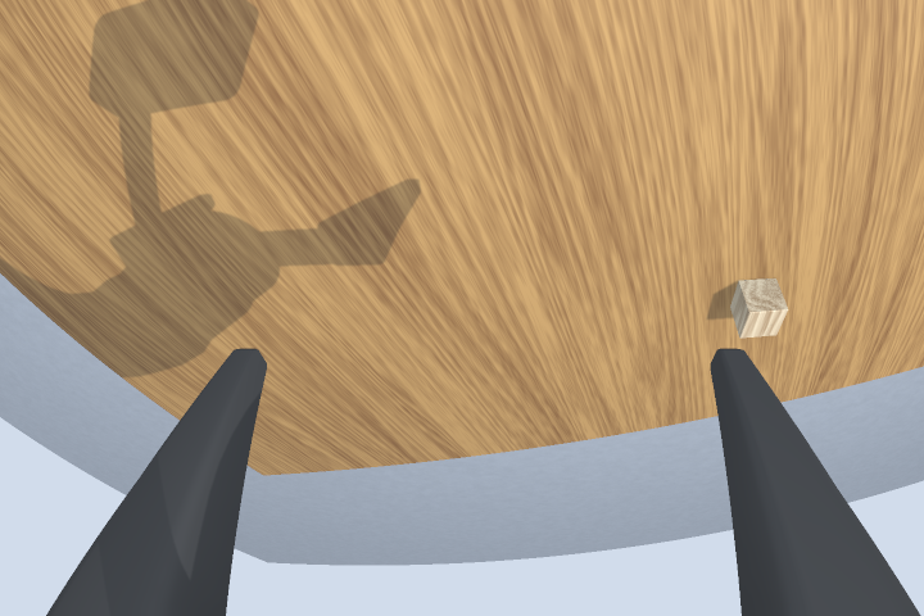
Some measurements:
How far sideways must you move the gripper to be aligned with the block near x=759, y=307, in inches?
Right 5.3 inches.

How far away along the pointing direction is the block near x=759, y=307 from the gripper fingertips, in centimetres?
Approx. 11.9 centimetres.

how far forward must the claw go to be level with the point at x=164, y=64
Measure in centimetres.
Approx. 13.3 centimetres.

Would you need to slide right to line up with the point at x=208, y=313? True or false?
False.

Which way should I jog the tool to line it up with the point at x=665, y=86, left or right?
Right.

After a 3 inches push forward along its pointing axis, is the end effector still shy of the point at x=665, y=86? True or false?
True.

